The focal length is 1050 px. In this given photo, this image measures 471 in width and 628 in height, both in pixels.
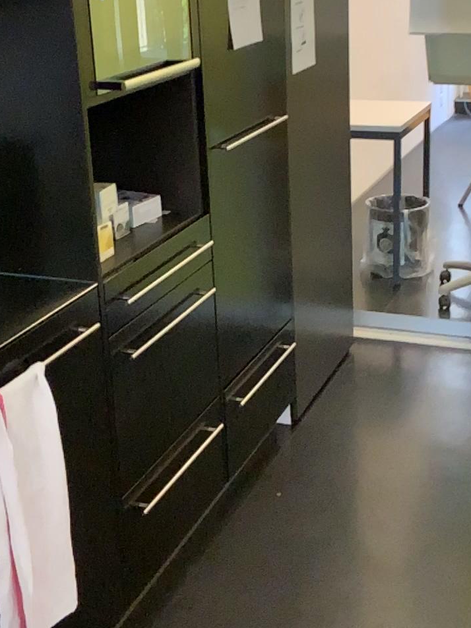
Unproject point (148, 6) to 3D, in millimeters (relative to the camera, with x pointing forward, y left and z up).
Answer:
(2283, 193, 681)

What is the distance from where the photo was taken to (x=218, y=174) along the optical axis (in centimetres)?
270

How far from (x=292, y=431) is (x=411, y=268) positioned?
52.3 inches

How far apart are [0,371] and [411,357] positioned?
7.48 feet

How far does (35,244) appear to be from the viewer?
2.17 metres

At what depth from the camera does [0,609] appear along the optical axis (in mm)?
1956

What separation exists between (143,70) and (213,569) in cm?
128

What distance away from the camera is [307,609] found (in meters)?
2.57

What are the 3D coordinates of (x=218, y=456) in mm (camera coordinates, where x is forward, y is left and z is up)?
(2903, 47, -385)

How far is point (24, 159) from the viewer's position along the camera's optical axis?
2119mm

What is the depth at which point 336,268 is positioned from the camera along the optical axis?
3.77 metres

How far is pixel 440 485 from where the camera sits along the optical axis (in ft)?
10.1

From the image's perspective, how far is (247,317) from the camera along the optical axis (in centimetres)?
303

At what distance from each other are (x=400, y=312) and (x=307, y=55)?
1.44 meters

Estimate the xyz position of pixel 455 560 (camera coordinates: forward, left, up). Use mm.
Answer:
(2724, -562, -626)

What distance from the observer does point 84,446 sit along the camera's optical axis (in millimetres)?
2129
